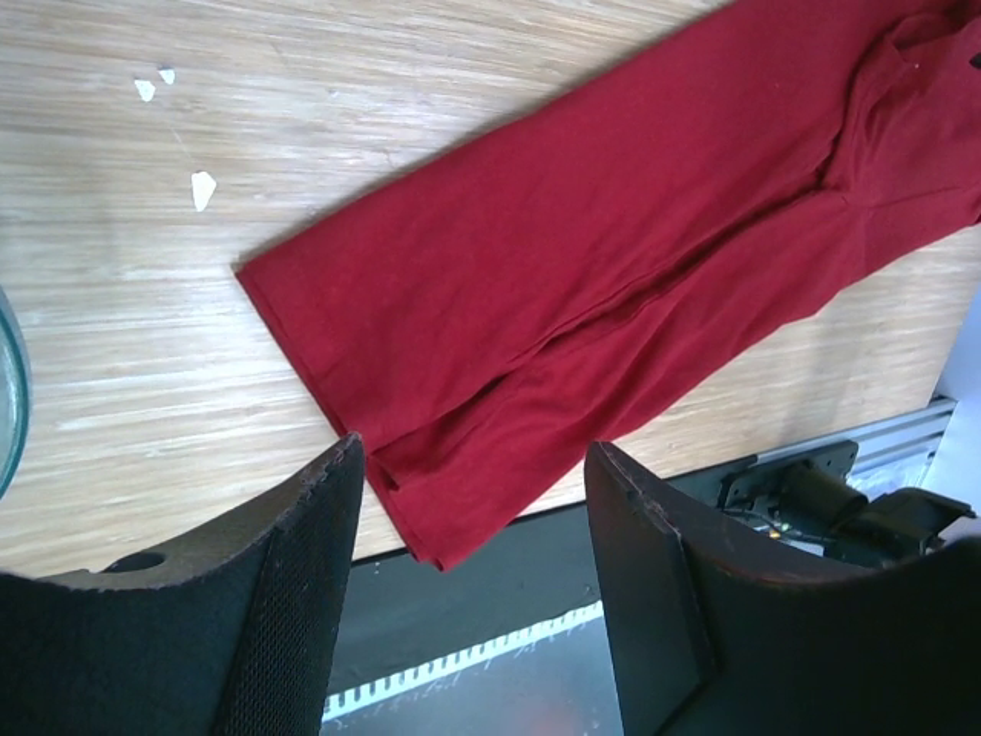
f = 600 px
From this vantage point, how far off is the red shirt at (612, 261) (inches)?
Its depth is about 14.4 in.
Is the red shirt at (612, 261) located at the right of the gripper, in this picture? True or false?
true
